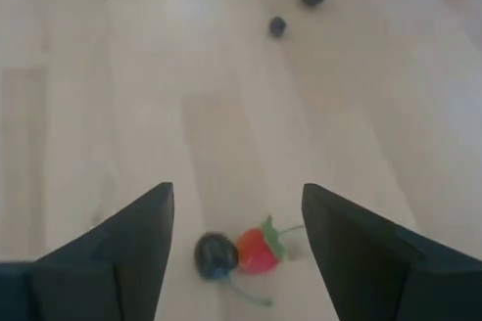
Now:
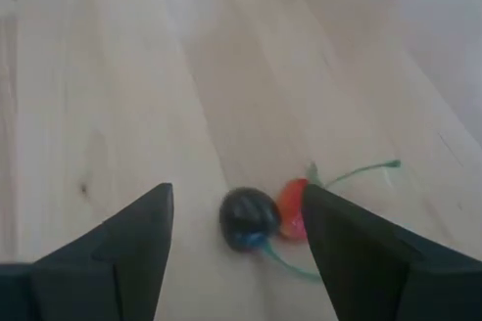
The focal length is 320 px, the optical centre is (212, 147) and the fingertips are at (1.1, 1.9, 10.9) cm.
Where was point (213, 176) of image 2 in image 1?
[194, 219]
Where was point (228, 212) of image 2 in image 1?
[201, 250]
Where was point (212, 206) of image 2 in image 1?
[190, 244]
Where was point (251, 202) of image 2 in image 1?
[217, 243]
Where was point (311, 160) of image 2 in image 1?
[268, 213]
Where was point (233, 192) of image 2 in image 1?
[206, 234]
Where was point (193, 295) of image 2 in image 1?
[172, 311]
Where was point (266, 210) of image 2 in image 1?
[228, 251]
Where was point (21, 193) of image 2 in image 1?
[49, 221]
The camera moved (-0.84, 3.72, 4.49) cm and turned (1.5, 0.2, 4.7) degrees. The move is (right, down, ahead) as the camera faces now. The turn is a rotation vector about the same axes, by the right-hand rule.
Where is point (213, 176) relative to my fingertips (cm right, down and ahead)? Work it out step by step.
Match in image 1: (194, 219)
Lens distortion: small
With the camera's turn undone = (194, 219) rotated by (-1.5, -0.2, -4.7) degrees = (199, 229)
Disparity in y = 229 - 176 = 53 px
Pixels from centre = 229 - 147 = 82 px
Depth = (focal length × move down - pixels from centre × move ahead) / disparity = (320 × 3.72 - 82 × 4.49) / 53 = (1190.4 - 368.18) / 53 = 822.22 / 53 = 15.5 cm
Right of the camera = (x - centre x) × depth / focal length = (213 - 212) × 15.5 / 320 = 0.0 cm
Down from the camera = (y - centre y) × depth / focal length = (176 - 147) × 15.5 / 320 = 1.4 cm
Offset = (right, down, depth) - fingertips = (0.0, 1.4, 15.5) - (1.1, 1.9, 10.9) = (-1.1, -0.5, 4.6) cm
Would the fingertips close on that exact spot? no
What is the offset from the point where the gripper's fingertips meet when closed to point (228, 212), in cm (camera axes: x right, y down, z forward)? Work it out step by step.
Match in image 1: (201, 250)
Lens distortion: small
With the camera's turn undone = (201, 250) rotated by (-1.5, -0.2, -4.7) degrees = (209, 260)
Disparity in y = 260 - 212 = 48 px
Pixels from centre = 260 - 147 = 113 px
Depth = (focal length × move down - pixels from centre × move ahead) / disparity = (320 × 3.72 - 113 × 4.49) / 48 = (1190.4 - 507.37) / 48 = 683.03 / 48 = 14.2 cm
Right of the camera = (x - centre x) × depth / focal length = (228 - 212) × 14.2 / 320 = 0.7 cm
Down from the camera = (y - centre y) × depth / focal length = (212 - 147) × 14.2 / 320 = 2.9 cm
Offset = (right, down, depth) - fingertips = (0.7, 2.9, 14.2) - (1.1, 1.9, 10.9) = (-0.4, 1.0, 3.3) cm
Would the fingertips close on that exact spot? no
